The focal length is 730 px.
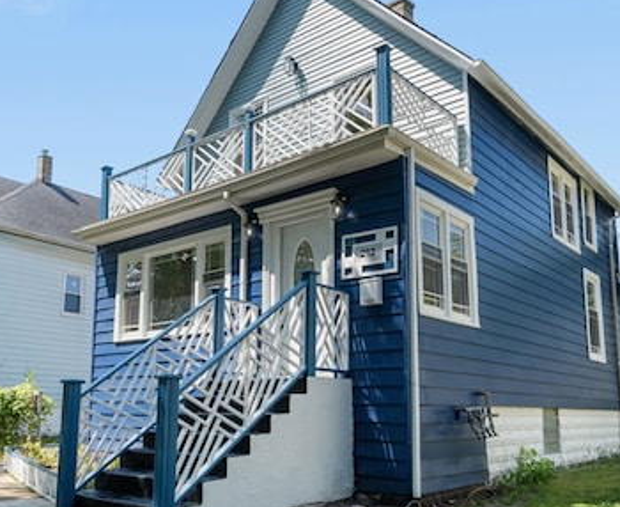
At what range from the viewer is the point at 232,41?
13584mm

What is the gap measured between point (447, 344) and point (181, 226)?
5.05 m

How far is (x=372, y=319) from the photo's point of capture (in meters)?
8.99

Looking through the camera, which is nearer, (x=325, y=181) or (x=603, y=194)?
(x=325, y=181)

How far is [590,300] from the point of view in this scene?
16059mm

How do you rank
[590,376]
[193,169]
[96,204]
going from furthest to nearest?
[96,204]
[590,376]
[193,169]

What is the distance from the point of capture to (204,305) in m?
9.38

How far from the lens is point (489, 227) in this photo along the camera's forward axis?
439 inches

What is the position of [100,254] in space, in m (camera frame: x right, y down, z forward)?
(-4.00, -0.01, 14.00)

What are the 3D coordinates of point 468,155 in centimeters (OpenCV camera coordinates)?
(232, -145, 1054)

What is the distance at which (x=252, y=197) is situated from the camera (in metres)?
10.6

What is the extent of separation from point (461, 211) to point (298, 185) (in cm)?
231

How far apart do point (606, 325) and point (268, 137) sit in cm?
1011

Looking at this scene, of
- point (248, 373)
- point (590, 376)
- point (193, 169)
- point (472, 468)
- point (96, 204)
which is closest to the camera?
point (248, 373)

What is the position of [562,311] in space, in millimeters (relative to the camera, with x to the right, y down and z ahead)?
(4813, 1064, 14037)

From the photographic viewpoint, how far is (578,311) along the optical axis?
15.0 metres

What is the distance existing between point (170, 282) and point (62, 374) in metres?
12.2

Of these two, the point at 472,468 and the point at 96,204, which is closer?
the point at 472,468

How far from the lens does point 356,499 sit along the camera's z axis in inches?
342

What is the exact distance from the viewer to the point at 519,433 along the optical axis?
37.6ft

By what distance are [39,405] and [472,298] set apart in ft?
30.8

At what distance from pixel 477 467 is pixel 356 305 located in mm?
2725

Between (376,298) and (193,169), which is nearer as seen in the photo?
(376,298)
